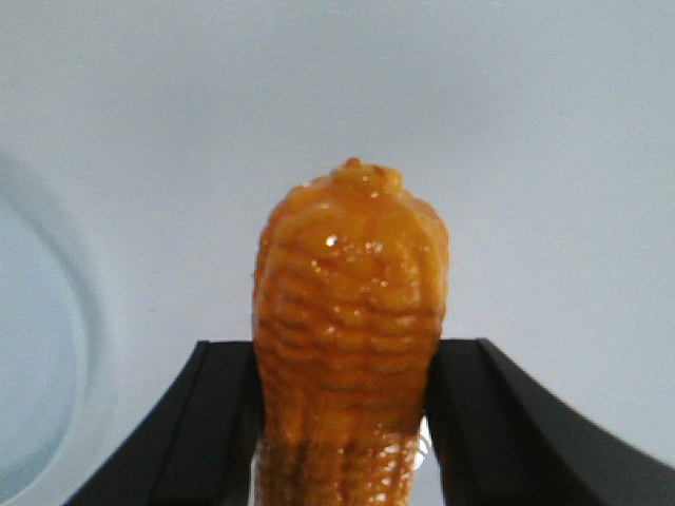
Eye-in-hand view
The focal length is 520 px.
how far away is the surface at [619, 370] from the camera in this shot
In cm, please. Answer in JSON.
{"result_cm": 23.9}

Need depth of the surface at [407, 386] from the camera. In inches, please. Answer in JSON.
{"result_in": 4.0}

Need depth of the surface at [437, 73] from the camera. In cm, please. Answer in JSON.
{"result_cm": 22.6}

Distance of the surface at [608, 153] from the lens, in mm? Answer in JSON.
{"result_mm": 227}

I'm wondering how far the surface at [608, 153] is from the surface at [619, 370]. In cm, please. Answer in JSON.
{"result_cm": 9.8}

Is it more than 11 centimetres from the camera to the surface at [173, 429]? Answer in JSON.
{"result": false}

